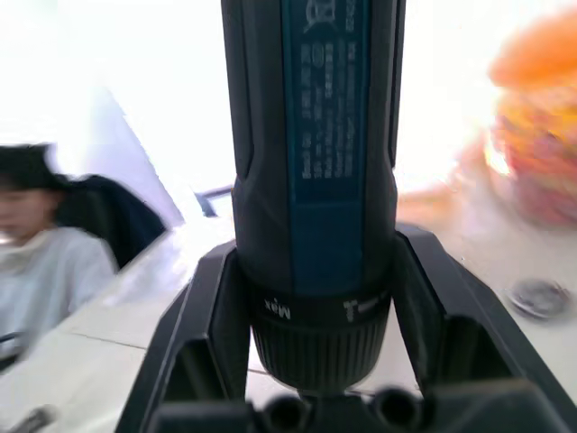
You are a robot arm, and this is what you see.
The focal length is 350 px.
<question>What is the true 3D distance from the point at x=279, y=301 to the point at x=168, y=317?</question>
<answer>~2.4cm</answer>
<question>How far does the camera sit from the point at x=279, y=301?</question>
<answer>Roughly 7.7cm.</answer>
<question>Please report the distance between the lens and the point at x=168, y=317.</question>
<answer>Somewhere near 6.5cm.</answer>
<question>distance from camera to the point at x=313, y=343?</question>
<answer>Approximately 8.0cm.</answer>
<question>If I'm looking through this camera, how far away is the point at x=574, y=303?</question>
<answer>34.4cm from the camera.</answer>
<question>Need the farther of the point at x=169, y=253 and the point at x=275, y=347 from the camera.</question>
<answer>the point at x=169, y=253</answer>
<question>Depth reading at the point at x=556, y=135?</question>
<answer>I'd estimate 35.9cm.</answer>
